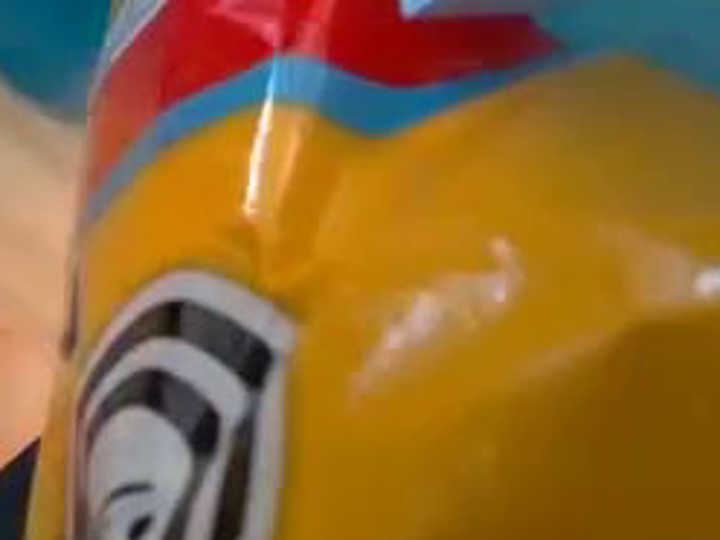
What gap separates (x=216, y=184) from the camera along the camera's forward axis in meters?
0.06

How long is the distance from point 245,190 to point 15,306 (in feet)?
0.97

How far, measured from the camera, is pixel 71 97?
36.4 centimetres

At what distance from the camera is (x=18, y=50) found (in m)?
0.36

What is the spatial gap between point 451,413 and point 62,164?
0.33 metres

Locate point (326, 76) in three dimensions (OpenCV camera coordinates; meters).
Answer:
(-0.002, -0.013, 0.064)

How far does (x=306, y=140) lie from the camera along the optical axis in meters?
0.06

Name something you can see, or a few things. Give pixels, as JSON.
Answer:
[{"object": "packet", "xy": [416, 326]}]

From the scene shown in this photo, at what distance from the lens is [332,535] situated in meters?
0.05

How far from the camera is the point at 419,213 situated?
5.7 centimetres

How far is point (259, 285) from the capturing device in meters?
0.06

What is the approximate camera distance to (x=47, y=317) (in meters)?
0.33

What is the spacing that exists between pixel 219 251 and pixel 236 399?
10mm

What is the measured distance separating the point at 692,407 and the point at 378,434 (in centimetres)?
1.5

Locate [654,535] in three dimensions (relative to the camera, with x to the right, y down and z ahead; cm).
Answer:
(1.4, 1.3, 5.0)
